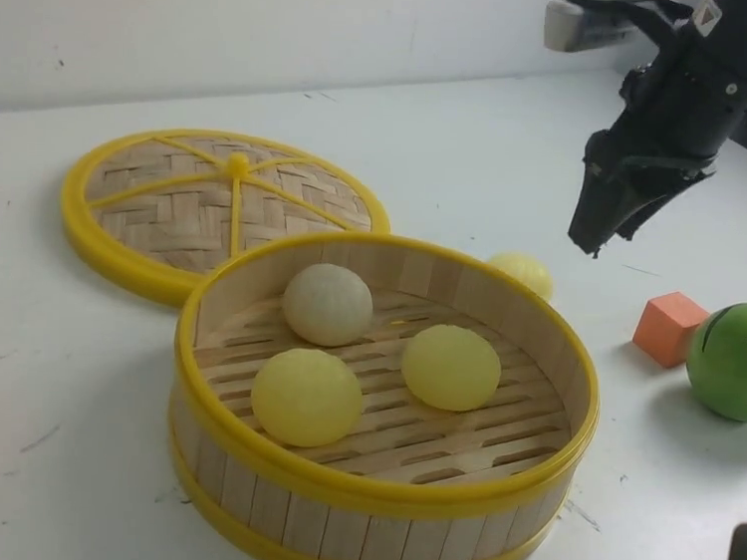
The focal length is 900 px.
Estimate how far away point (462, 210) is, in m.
0.796
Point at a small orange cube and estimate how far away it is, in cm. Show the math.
Position in the image: (673, 315)
Endpoints: (652, 358), (684, 295)
Apparent size = sqrt((684 - 652)^2 + (358 - 295)^2) = 71 px
True size: about 5.3 cm
Depth = focal length * true size / apparent size = 900 * 5.3 / 71 = 67.2 cm
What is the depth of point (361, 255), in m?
0.559
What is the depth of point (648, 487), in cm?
54.7
